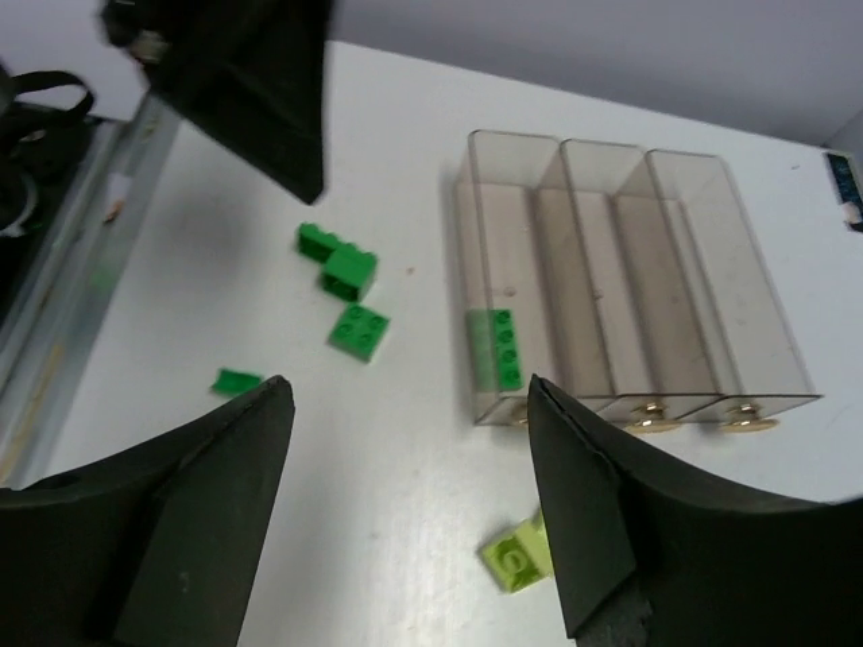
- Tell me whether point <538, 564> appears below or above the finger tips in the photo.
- Point <538, 564> appears below the finger tips in the photo.
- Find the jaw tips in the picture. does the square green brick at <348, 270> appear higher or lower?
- The square green brick at <348, 270> is higher in the picture.
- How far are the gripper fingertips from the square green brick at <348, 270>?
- The fingertips are 24.4 cm from the square green brick at <348, 270>.
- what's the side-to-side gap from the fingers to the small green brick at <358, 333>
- It comes to 4.7 cm left.
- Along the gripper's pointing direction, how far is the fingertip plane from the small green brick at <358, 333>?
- That'd be 15.2 cm.
